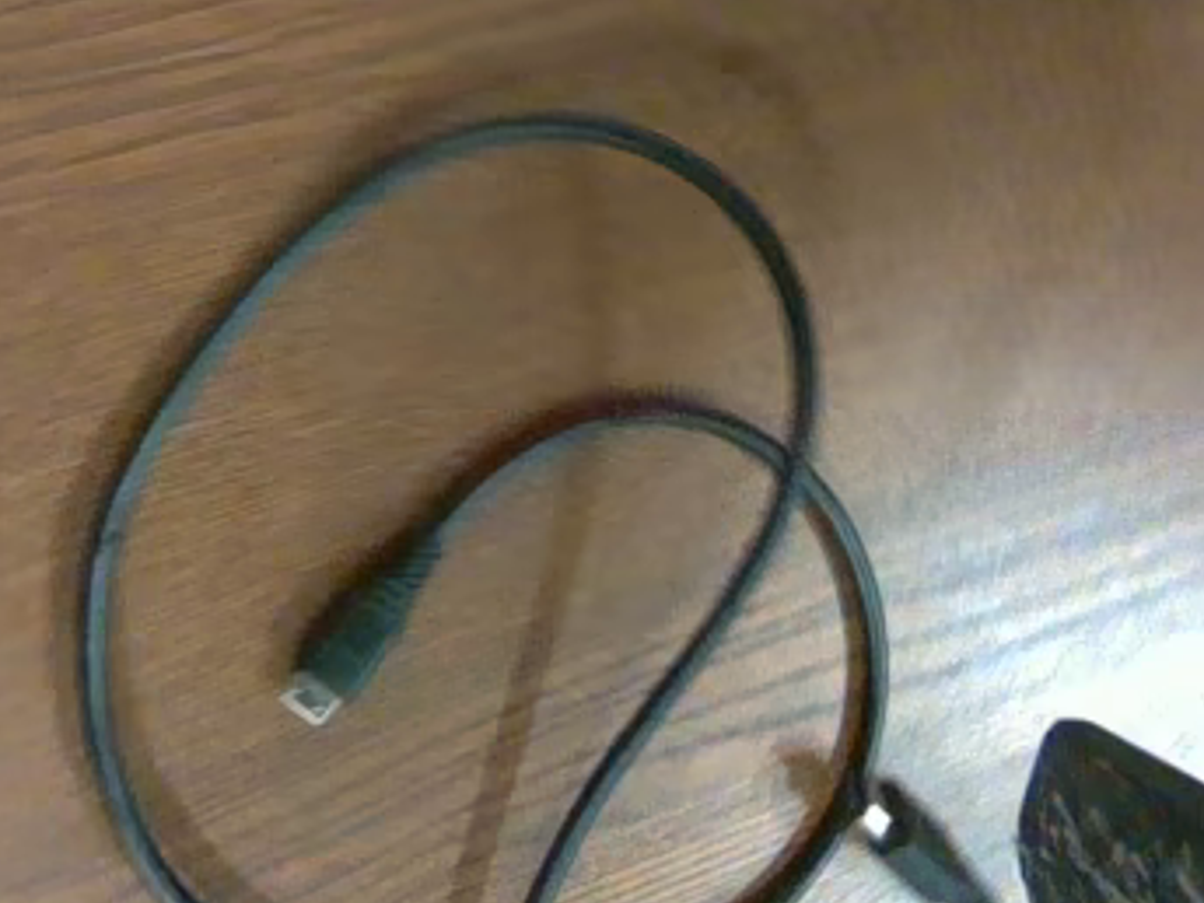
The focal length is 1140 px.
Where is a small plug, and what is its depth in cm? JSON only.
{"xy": [362, 624], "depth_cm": 24.6}
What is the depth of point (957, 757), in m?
0.291
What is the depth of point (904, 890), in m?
0.287
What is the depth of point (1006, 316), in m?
0.295
